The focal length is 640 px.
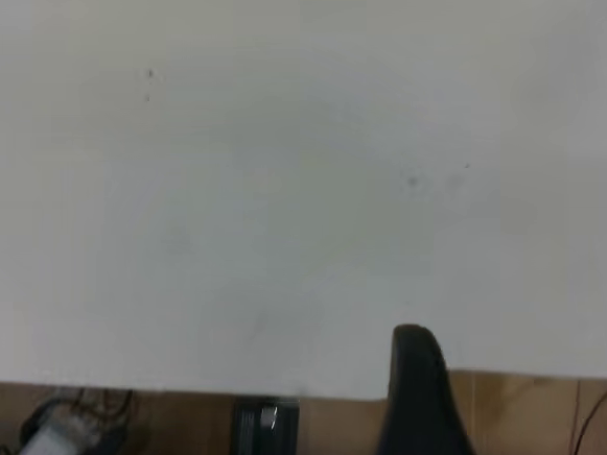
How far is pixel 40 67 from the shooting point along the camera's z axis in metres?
0.47

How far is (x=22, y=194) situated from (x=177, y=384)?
16.8 cm

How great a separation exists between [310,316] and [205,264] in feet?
0.27

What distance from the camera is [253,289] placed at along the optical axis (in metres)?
0.44

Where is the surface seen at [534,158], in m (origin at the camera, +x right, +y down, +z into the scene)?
(0.174, -0.052, 0.484)

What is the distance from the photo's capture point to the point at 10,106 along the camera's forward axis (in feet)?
1.50

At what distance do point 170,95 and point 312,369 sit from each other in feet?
0.73

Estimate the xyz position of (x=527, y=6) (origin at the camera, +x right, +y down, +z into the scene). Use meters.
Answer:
(0.177, -0.175, 0.510)

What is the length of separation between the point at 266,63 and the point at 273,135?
0.188 feet

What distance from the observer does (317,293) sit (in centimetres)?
44.7

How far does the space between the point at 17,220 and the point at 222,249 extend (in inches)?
5.48

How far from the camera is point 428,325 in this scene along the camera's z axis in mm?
450

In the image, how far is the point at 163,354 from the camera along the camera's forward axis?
0.43 m

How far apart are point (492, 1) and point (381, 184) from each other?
17.8 cm

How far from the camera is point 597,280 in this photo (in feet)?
1.53

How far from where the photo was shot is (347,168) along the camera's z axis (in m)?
0.47

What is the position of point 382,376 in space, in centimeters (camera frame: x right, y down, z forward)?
(5.4, 10.2, 43.9)

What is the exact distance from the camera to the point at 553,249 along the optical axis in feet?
1.54
